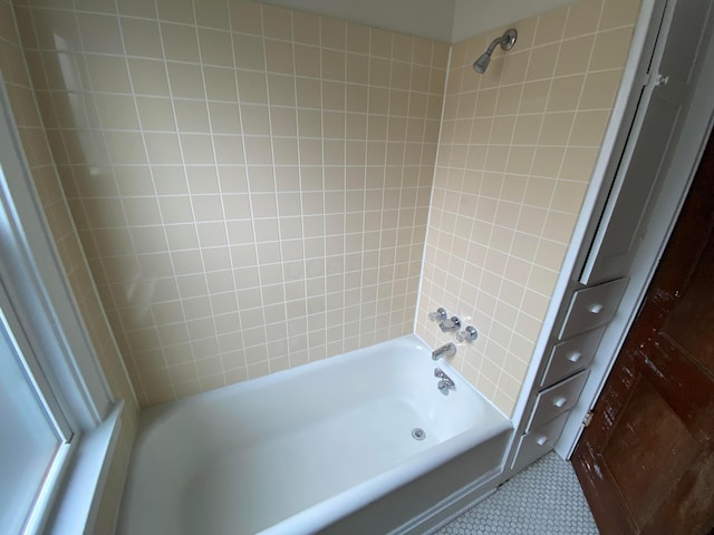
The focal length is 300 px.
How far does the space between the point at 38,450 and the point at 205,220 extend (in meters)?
0.78

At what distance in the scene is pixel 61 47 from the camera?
81 centimetres

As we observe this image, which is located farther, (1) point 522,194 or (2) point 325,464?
(2) point 325,464

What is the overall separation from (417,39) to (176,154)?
1021 millimetres

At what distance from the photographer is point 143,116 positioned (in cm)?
93

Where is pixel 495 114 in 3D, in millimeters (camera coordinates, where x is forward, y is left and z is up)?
(1119, -516, 570)

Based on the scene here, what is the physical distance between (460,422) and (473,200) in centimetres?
105

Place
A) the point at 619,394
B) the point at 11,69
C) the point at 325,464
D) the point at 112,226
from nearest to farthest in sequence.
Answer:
the point at 11,69
the point at 112,226
the point at 619,394
the point at 325,464

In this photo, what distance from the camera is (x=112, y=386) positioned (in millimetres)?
1031

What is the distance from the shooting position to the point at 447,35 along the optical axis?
4.11ft

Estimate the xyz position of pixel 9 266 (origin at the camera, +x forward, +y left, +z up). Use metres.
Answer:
(0.71, 0.82, 0.00)

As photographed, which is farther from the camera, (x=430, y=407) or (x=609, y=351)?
(x=430, y=407)

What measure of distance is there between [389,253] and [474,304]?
47cm

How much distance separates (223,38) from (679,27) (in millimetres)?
1244

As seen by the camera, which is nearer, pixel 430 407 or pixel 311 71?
pixel 311 71

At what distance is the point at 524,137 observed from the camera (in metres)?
1.04

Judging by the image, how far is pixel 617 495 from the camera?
1164mm

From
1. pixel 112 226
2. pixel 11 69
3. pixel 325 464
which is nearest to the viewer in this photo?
pixel 11 69

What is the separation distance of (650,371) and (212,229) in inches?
65.7

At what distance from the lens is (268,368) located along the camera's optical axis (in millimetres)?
1486

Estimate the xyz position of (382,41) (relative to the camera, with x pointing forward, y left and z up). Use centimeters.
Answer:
(116, -10, 87)

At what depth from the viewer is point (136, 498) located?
3.19 ft

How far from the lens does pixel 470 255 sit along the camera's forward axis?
1.33 metres
